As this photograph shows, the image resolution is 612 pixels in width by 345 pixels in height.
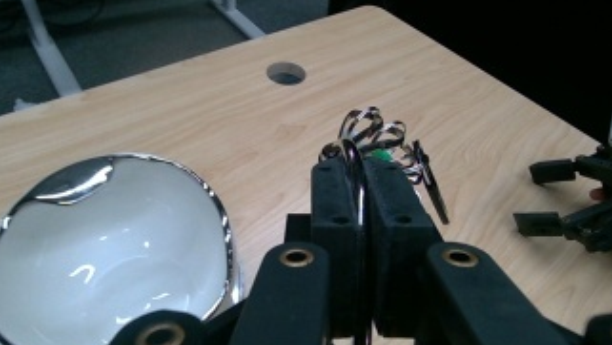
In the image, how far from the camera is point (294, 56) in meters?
0.546

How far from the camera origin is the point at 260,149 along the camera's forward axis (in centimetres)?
42.4

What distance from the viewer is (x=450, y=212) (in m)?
0.400

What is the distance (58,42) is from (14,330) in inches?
64.81

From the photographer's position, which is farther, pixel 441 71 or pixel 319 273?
pixel 441 71

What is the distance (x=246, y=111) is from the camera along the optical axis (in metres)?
0.461

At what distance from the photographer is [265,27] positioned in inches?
72.73

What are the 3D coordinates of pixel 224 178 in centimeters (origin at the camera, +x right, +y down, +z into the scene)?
(-7.7, 0.5, 39.4)

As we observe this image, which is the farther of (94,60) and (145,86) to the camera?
(94,60)

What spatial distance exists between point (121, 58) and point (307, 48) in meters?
1.225

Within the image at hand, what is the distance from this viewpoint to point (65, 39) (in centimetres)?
156.7

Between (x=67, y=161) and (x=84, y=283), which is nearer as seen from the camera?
(x=84, y=283)

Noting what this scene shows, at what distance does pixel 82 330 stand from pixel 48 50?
148.2 centimetres

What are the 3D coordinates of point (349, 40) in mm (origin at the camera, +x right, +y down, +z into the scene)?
(63, -188, 588)

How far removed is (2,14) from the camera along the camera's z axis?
5.305ft

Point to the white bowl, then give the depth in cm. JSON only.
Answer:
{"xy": [100, 254], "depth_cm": 28.4}

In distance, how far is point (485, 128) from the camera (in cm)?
49.5

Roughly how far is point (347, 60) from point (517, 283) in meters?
0.343
